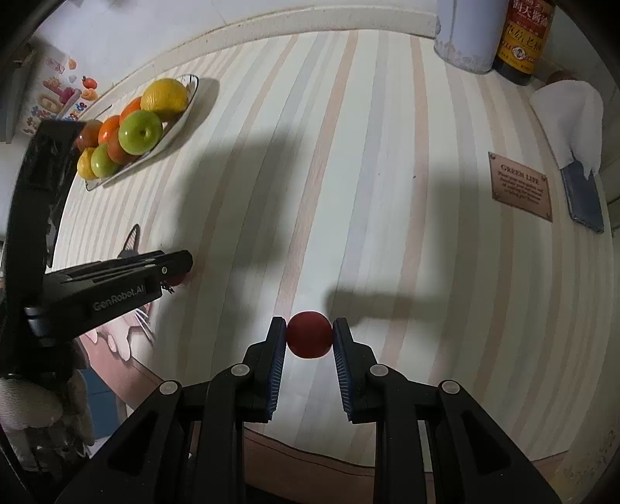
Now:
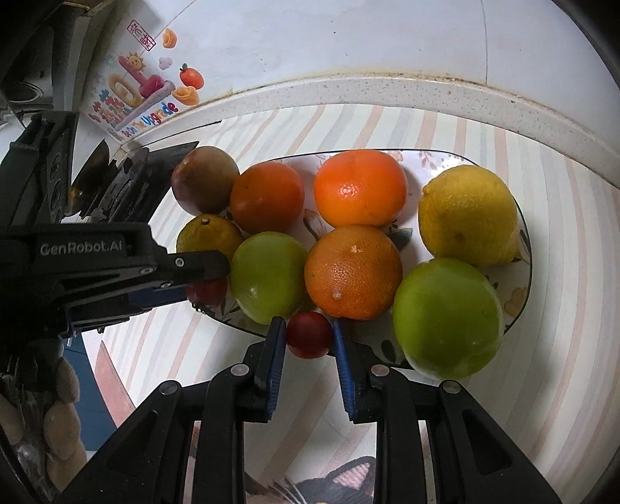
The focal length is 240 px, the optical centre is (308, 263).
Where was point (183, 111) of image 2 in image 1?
[89, 105]
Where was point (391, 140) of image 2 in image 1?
hidden
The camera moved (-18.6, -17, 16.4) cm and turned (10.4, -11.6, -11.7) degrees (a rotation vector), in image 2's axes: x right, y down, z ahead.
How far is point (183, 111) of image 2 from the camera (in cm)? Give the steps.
Same point in image 1: (89, 105)
Lens distortion: too large to triangulate
Depth by eye ≈ 40.7 cm
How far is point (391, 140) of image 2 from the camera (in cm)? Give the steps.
Same point in image 1: hidden, so can't triangulate
Depth by eye ≈ 20.9 cm
